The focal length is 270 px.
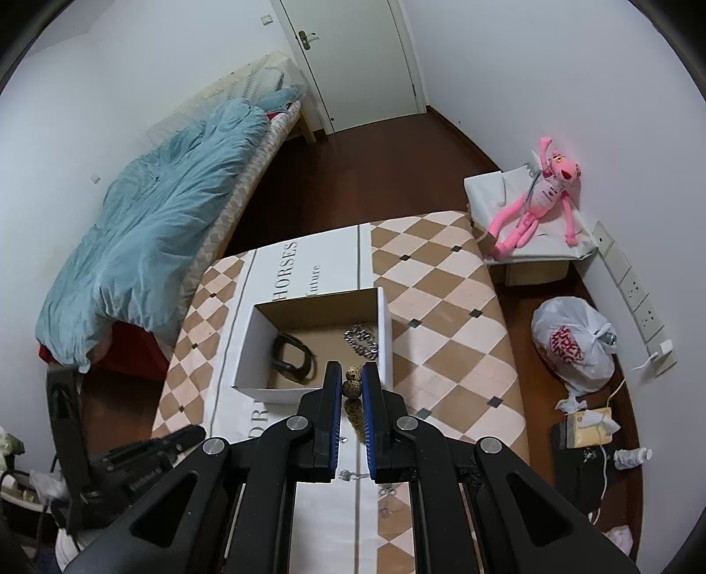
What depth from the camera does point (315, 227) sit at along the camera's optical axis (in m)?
1.307

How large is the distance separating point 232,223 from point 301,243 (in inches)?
16.27

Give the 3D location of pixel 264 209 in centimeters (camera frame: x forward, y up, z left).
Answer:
(158.1, 56.9, 54.6)

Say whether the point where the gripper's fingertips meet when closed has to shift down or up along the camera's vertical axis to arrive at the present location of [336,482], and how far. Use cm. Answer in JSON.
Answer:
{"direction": "down", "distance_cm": 16.9}

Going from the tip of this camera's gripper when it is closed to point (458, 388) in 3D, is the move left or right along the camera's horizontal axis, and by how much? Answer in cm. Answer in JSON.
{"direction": "right", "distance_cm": 12.2}

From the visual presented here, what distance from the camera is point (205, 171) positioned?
732 millimetres

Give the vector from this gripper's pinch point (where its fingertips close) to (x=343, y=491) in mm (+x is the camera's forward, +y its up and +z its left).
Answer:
(121, -177, 10)

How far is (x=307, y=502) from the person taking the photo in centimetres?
24.9

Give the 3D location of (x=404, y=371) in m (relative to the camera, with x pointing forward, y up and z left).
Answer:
(0.316, -0.086, -0.065)

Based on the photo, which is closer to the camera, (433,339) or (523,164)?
(433,339)

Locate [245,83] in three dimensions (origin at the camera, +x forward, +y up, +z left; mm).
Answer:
(1537, 1734, 841)

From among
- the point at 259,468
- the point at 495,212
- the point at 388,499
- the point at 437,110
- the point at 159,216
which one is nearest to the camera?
the point at 259,468

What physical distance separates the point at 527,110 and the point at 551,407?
96.0 cm

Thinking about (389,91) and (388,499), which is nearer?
(388,499)

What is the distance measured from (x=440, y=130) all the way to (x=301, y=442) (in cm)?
218.1

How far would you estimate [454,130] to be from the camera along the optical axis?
4.959ft

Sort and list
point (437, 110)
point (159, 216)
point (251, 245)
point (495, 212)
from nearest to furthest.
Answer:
point (159, 216) → point (495, 212) → point (251, 245) → point (437, 110)

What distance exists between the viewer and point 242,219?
1591 mm

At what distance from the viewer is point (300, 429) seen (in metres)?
0.072

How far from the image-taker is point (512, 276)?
2.302ft

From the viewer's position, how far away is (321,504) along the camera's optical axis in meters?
0.244

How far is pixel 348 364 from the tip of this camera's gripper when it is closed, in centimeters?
21.8

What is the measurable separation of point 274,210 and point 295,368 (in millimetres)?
1409

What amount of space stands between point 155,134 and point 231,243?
166.9cm

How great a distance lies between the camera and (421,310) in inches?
14.12

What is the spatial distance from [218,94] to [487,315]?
2494 mm

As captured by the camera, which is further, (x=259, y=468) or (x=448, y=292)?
(x=448, y=292)
